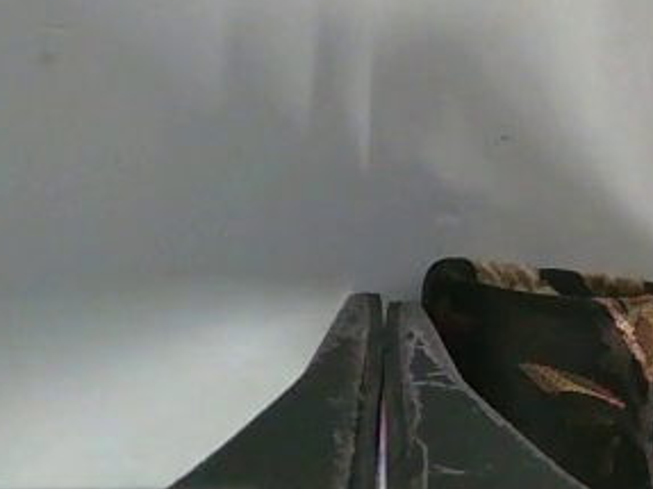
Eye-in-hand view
[INFO] the point at (558, 80) depth from viewpoint: 17.2 cm
[INFO] the point at (378, 14) ↔ the point at (392, 10) distance: 0.3 cm
[INFO] point-to-point distance the point at (310, 324)–the point at (303, 285): 0.7 cm
[INFO] the point at (394, 3) z-depth: 15.3 cm
[INFO] measured depth of the point at (392, 10): 15.2 cm
[INFO] straight-line distance the point at (394, 130) to the point at (394, 3): 2.0 cm
